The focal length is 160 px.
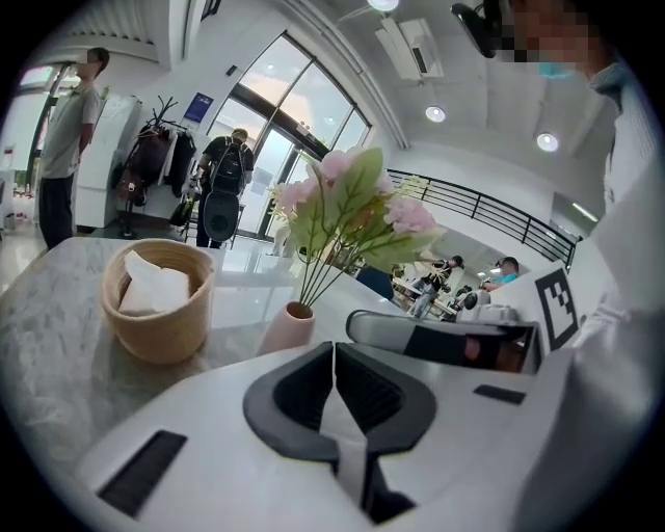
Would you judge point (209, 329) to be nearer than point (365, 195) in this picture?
No

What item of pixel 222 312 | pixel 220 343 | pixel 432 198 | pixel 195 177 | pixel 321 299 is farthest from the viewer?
pixel 432 198

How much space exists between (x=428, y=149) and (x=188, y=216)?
6.534 meters

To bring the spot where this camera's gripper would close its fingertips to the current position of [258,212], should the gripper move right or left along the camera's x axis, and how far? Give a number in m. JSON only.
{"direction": "left", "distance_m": 1.645}

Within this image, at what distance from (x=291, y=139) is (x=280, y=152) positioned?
38.6 centimetres

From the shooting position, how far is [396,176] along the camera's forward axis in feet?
15.337

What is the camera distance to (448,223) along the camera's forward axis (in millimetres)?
3657

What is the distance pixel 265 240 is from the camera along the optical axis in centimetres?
364.8

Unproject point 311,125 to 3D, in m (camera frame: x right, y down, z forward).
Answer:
(-0.473, -3.245, 2.903)

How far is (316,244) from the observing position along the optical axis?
162 mm

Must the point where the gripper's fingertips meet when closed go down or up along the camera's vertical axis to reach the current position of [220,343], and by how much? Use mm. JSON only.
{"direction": "down", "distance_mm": 67}

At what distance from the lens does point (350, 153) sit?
101 millimetres

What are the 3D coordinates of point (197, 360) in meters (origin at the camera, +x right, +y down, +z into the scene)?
(-0.178, 0.126, 0.153)

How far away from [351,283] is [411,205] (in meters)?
0.786

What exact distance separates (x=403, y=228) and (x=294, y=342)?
5.71 inches

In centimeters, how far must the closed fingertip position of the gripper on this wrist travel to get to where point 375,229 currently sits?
8.8

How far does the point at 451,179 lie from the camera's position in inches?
142.79

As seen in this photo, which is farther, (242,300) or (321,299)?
(321,299)

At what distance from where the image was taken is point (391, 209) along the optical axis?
0.105 meters

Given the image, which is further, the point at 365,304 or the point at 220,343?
the point at 365,304

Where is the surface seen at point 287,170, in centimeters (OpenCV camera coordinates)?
(-100.6, -214.8, 318.2)

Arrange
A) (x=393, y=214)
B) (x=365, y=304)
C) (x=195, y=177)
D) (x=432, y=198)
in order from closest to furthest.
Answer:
(x=393, y=214) → (x=365, y=304) → (x=195, y=177) → (x=432, y=198)

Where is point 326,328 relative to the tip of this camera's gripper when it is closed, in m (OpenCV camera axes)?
(-0.020, 0.103, 0.262)

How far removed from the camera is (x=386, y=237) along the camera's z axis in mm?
116

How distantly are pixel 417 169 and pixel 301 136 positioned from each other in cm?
368.9

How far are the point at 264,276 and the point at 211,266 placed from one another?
28.0cm

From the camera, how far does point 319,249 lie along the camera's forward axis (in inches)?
6.53
